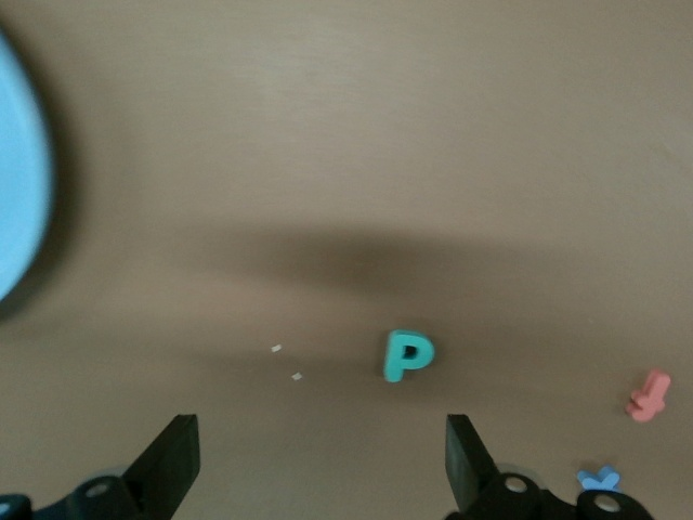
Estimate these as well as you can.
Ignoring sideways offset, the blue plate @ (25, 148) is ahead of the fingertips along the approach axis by 0.051 metres.
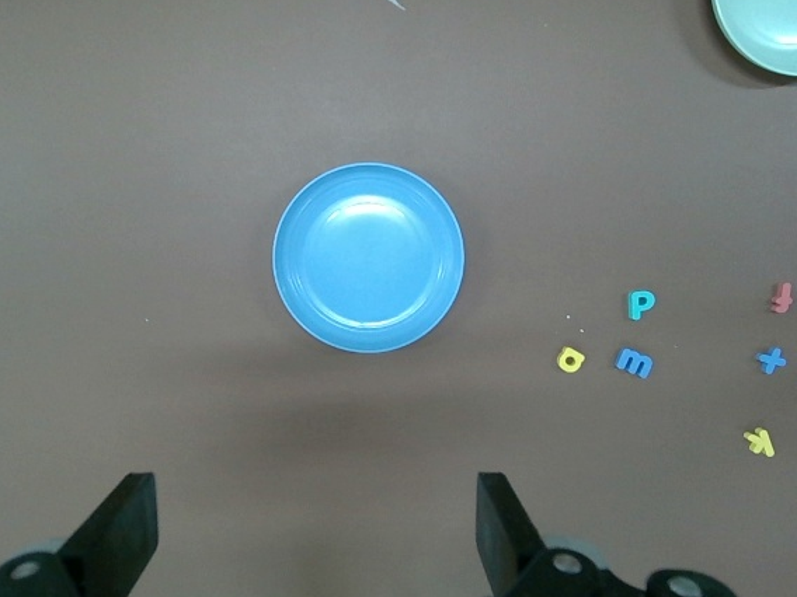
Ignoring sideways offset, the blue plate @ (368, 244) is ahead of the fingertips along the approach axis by 0.421 metres.
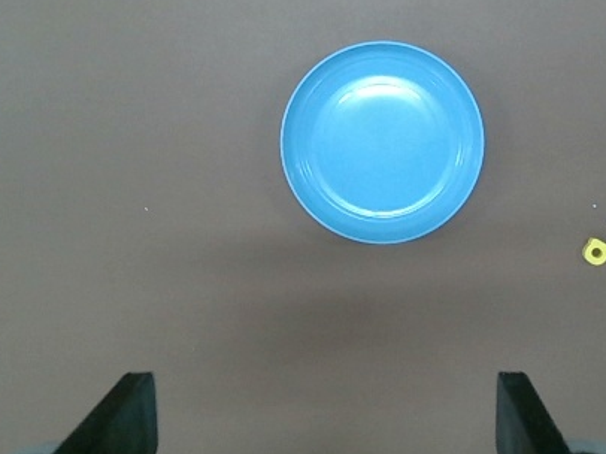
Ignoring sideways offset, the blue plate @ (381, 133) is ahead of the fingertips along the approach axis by 0.420 metres.
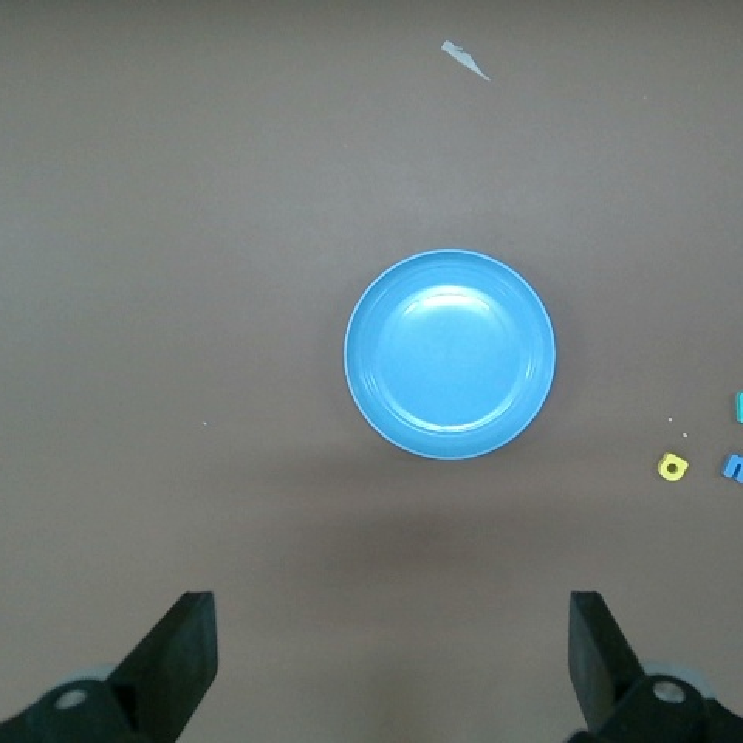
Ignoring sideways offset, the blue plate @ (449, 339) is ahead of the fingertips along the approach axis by 0.421 metres.
